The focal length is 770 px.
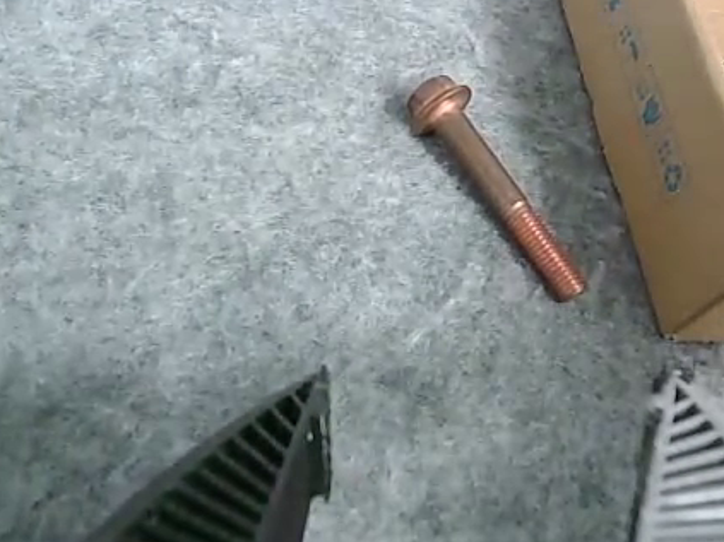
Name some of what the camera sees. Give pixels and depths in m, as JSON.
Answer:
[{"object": "cardboard box", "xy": [651, 118], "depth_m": 0.231}, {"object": "bare copper bolt", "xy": [495, 187], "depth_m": 0.228}]

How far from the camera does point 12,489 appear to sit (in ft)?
0.537

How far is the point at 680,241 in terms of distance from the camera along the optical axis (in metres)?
0.212

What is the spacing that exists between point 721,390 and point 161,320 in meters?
0.154

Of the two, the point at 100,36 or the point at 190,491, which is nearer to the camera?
the point at 190,491

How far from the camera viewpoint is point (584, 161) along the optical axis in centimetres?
25.4

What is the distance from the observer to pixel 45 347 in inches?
7.14

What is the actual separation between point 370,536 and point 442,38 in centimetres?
17.4

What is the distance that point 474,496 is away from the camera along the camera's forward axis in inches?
7.24

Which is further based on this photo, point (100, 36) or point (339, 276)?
point (100, 36)

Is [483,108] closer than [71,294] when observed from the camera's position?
No

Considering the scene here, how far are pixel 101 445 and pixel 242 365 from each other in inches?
1.43

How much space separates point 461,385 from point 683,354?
0.228 feet

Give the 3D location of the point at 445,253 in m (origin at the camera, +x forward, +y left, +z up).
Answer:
(0.221, -0.024, 0.005)

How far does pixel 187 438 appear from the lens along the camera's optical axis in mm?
177

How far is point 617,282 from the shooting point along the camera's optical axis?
22.9 cm

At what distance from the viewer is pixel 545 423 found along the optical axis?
0.198 m

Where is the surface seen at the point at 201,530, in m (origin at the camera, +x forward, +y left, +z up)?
(0.094, 0.019, -0.031)
